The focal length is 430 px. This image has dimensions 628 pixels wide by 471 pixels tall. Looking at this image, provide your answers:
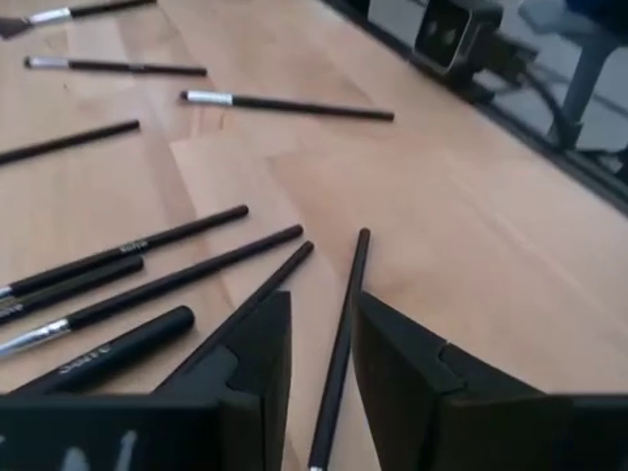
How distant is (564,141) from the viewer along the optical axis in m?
0.26

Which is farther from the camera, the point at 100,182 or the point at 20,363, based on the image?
the point at 100,182

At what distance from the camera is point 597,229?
0.21 metres

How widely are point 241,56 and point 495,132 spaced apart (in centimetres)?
19.4

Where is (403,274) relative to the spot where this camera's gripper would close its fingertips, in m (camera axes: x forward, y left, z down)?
(0.076, -0.036, -0.003)

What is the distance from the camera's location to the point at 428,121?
0.905 feet

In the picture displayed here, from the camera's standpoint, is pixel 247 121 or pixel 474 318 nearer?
pixel 474 318

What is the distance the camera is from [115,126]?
9.84 inches

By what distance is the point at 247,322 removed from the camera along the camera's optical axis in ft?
0.28

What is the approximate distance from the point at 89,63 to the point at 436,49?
0.823ft

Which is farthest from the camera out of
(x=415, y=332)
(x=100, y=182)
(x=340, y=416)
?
(x=100, y=182)

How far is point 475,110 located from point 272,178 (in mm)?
152

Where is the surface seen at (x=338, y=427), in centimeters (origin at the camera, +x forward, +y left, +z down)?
(13.9, -0.8, 6.3)

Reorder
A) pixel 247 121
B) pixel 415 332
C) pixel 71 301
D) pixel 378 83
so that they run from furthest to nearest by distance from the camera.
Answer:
1. pixel 378 83
2. pixel 247 121
3. pixel 71 301
4. pixel 415 332

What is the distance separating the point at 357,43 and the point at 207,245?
0.813ft

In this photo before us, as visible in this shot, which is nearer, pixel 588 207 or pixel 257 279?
pixel 257 279

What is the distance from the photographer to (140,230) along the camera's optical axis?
19.3cm

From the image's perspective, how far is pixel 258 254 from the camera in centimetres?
18.8

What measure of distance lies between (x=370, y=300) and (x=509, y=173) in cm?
17.6

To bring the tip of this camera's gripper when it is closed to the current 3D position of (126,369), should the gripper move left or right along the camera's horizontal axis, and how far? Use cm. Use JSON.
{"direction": "left", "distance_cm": 6.9}

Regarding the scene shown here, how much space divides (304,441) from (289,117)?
196 millimetres

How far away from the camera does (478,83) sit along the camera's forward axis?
283mm

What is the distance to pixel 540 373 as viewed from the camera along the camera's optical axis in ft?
0.52

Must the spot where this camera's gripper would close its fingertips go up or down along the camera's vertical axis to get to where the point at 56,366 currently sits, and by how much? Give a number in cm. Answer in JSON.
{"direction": "down", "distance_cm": 2.7}

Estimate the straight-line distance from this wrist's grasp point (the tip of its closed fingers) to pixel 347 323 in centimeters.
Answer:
5.8

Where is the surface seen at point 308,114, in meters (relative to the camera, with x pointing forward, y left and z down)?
(0.274, 0.004, -0.078)

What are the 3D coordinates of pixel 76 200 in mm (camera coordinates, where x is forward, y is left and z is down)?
(205, 120, -18)
